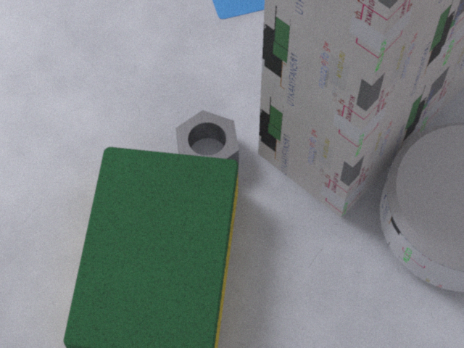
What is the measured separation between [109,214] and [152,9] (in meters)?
0.157

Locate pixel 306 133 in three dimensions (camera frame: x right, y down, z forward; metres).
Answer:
(0.036, -0.020, 0.454)

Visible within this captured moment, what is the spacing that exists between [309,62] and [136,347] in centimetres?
15.3

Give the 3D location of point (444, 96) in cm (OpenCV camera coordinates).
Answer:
(11.7, -4.3, 50.9)

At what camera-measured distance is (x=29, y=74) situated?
1.768 ft

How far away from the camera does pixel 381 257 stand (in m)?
0.484

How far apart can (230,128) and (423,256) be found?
124 millimetres

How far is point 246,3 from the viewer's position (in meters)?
0.562

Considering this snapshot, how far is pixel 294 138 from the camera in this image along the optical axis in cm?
46.7

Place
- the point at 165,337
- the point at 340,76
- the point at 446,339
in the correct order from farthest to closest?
1. the point at 446,339
2. the point at 165,337
3. the point at 340,76

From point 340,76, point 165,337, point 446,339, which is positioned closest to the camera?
point 340,76

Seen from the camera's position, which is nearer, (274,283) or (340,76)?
(340,76)

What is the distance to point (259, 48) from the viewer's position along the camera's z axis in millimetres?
547

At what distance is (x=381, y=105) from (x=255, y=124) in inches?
4.76

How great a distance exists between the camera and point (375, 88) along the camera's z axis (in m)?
0.390

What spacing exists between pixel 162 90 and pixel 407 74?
168 mm

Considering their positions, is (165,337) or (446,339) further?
(446,339)

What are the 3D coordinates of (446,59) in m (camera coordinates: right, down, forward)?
(0.107, -0.057, 0.459)

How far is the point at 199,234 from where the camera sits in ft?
1.495

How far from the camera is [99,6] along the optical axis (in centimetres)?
56.2

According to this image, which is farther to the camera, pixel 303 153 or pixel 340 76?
pixel 303 153

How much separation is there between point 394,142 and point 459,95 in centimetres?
7.3

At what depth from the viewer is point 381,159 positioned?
482mm
